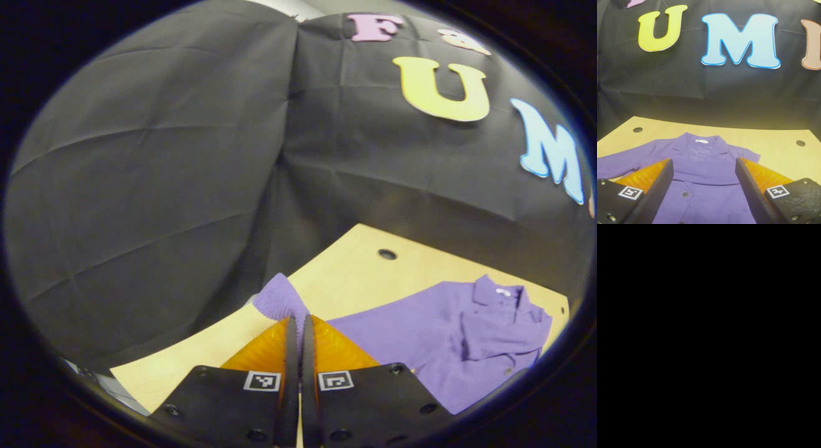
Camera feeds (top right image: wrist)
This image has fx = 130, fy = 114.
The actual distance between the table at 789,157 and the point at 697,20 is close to 78.8 cm.
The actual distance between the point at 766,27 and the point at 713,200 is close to 72.5 cm.
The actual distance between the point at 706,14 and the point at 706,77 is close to 36.1 cm.
